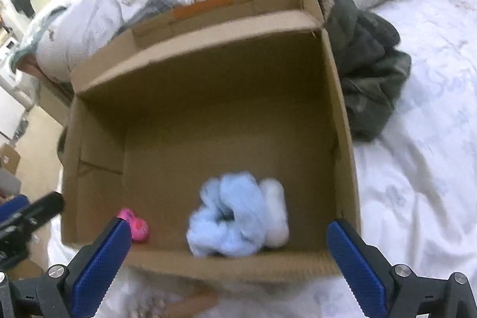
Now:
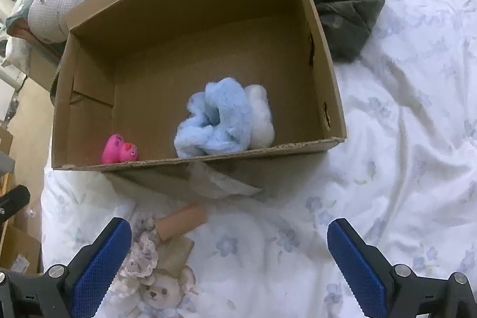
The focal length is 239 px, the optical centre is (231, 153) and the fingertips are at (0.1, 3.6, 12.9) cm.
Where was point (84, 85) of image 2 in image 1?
[93, 154]
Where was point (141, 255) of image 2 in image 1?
out of view
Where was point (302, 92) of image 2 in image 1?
[320, 185]
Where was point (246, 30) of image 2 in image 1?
[265, 107]
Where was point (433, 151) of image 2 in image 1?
[443, 244]
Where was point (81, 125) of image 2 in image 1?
[90, 197]
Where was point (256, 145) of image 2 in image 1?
[270, 244]
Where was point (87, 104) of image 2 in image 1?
[96, 173]
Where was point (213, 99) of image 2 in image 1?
[228, 200]
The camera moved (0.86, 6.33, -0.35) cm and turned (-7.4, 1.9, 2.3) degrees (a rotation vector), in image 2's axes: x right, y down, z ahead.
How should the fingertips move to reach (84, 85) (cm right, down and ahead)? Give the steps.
Same point in image 1: (93, 154)
Lens distortion: too large to triangulate
Depth by eye ≈ 26.1 cm
Right of the camera ≈ -19.2 cm
Down from the camera ≈ -8.9 cm
From the fingertips = (right, down, depth) - fingertips = (-19.2, -8.9, 26.1) - (0.1, 3.6, 12.9) = (-19.3, -12.5, 13.2) cm
Between the fingers? no
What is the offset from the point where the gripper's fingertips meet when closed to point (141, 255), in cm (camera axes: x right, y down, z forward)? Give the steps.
Same point in image 1: out of view, so can't triangulate
Depth by eye ≈ 20.9 cm
Right of the camera ≈ -8.8 cm
Down from the camera ≈ 10.1 cm
From the fingertips = (right, down, depth) - fingertips = (-8.8, 10.1, 20.9) - (0.1, 3.6, 12.9) = (-8.9, 6.5, 8.0) cm
Between the fingers? no
